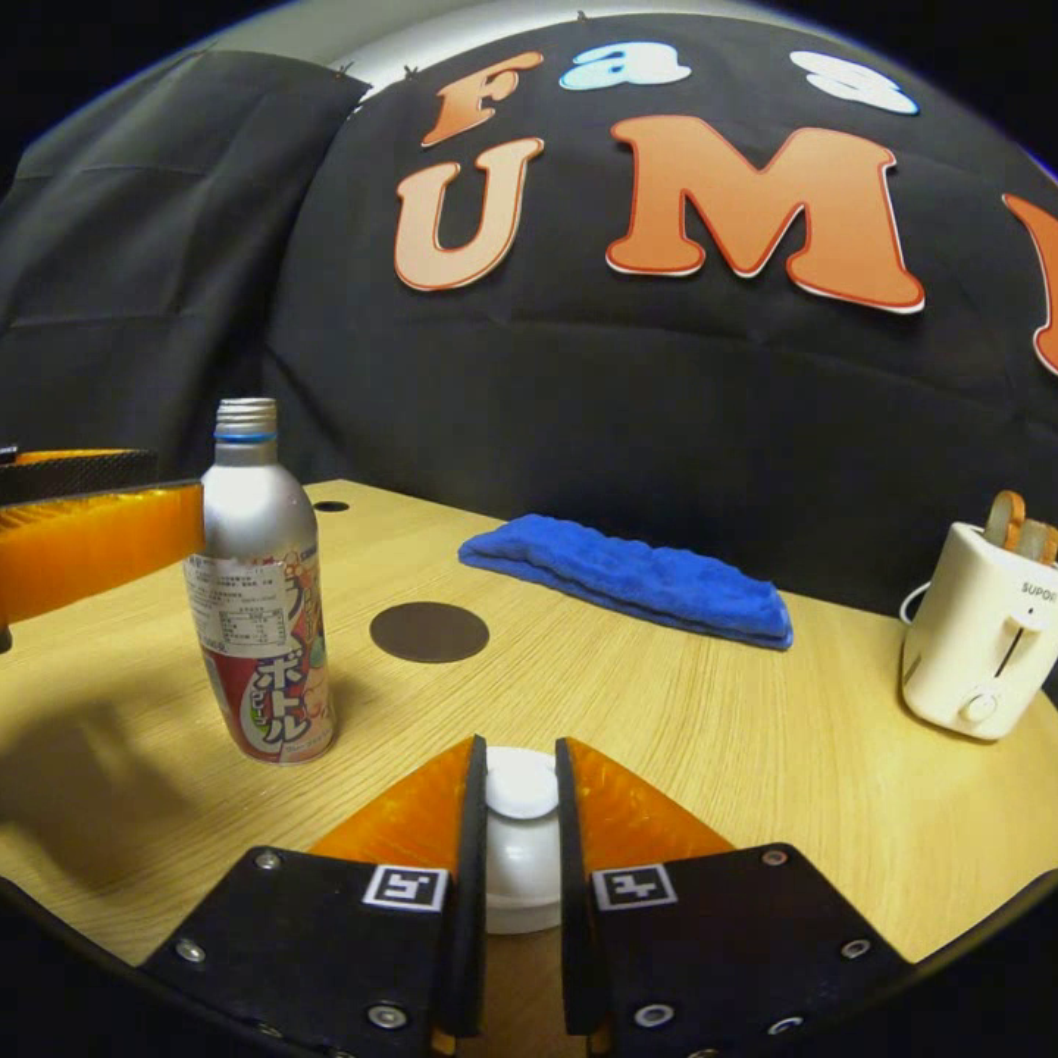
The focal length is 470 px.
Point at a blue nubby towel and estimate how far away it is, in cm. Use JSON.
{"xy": [670, 585], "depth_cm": 46.1}
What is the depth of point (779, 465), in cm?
45.4
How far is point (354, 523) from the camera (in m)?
0.634
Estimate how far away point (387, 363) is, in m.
0.723
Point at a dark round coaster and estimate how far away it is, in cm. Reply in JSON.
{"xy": [423, 629], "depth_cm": 37.5}
